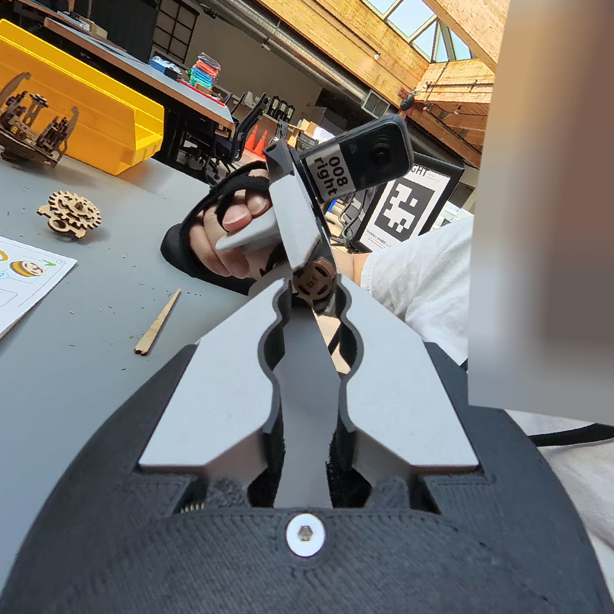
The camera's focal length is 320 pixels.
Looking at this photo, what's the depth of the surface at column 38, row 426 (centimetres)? 16.8
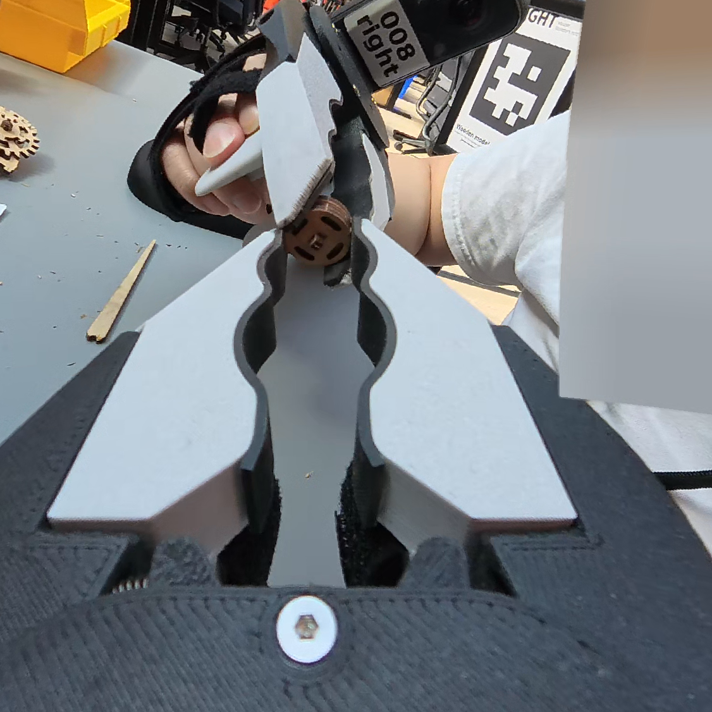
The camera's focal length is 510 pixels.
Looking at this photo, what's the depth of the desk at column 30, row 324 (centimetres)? 23.3
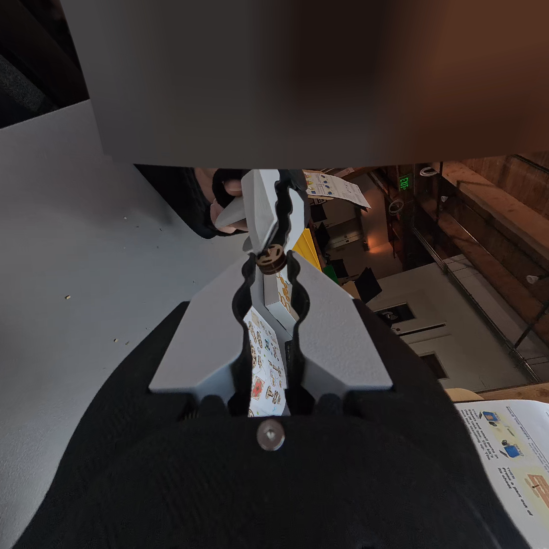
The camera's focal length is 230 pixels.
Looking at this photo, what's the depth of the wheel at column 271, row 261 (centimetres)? 13.7
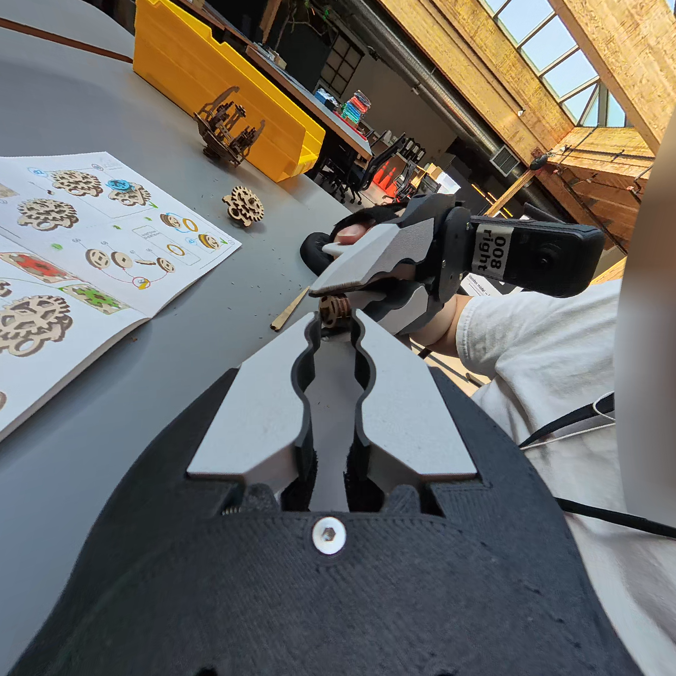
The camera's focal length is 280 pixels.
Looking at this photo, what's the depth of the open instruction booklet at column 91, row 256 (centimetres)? 18.1
